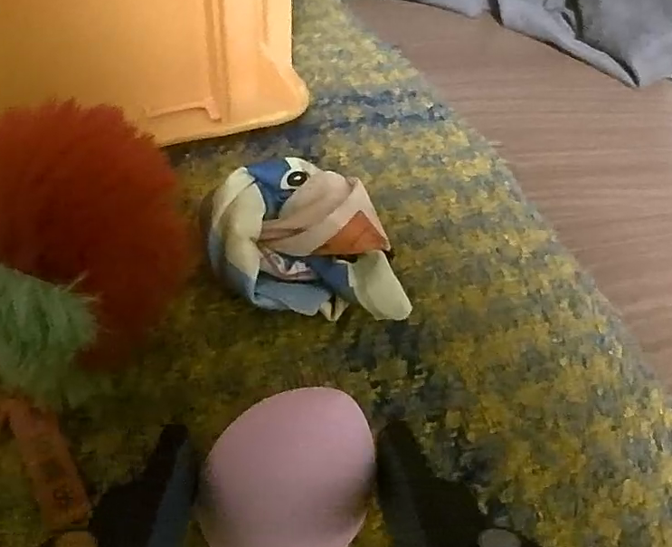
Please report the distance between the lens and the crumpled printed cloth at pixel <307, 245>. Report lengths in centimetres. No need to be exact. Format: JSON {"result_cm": 16}
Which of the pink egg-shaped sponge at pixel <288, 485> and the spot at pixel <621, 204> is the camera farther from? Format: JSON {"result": "spot at pixel <621, 204>"}
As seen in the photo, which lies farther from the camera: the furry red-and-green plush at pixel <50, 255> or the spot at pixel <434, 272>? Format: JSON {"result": "spot at pixel <434, 272>"}
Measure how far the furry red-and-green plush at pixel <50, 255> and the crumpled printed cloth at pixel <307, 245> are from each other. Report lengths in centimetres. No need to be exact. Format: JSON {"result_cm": 7}
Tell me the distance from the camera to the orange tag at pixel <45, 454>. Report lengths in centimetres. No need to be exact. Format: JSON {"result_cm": 13}
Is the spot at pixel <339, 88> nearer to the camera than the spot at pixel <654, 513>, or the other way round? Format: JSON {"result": "spot at pixel <654, 513>"}
